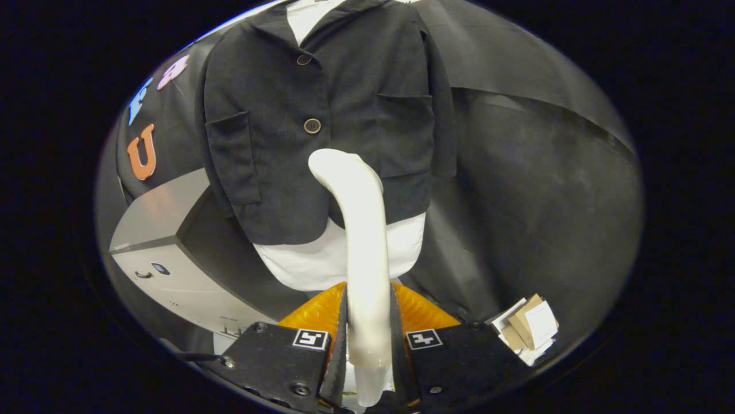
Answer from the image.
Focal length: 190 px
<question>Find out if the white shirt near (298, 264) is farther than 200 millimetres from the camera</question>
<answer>Yes</answer>
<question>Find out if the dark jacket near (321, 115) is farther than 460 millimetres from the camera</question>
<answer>No</answer>
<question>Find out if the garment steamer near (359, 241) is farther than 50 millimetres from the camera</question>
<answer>Yes</answer>
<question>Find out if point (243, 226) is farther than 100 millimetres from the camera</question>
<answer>Yes</answer>
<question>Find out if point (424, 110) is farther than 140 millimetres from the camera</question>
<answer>Yes</answer>
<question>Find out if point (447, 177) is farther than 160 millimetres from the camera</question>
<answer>Yes</answer>
